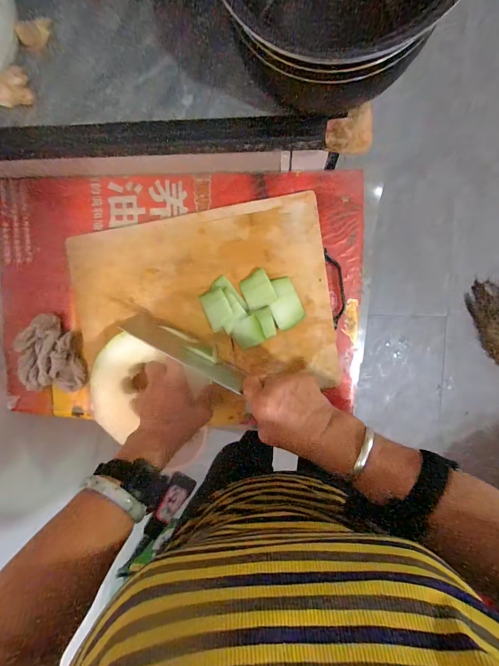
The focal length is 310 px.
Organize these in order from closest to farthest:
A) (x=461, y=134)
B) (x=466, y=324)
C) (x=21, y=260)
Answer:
1. (x=21, y=260)
2. (x=461, y=134)
3. (x=466, y=324)

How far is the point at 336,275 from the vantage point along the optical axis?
1.585ft

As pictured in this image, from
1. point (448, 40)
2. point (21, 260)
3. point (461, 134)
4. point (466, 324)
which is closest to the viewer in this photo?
point (21, 260)

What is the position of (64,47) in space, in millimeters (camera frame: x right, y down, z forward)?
(-215, -332, 360)

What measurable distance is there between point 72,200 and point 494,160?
1.191 meters

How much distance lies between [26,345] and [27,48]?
386mm

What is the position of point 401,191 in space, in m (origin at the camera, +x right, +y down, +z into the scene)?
(0.516, -0.481, 1.052)

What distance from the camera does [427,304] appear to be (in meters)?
1.124

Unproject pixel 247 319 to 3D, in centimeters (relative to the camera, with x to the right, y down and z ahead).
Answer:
(-0.3, -2.0, 47.0)

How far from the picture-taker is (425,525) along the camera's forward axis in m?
0.271

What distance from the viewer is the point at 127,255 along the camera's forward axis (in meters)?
0.486

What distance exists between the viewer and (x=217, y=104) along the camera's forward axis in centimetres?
34.6

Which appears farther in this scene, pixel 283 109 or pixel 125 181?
pixel 125 181

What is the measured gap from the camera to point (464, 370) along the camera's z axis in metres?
1.119

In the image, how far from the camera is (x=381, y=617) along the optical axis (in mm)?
178

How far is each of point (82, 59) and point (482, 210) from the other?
1.188m

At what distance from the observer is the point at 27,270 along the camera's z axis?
0.532 m

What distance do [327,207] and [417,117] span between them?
80.8cm

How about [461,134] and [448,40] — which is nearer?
[448,40]

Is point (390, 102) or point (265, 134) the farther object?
point (390, 102)

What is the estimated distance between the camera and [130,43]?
354 millimetres

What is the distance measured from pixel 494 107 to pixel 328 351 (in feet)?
3.457

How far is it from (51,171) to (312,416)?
0.560 metres
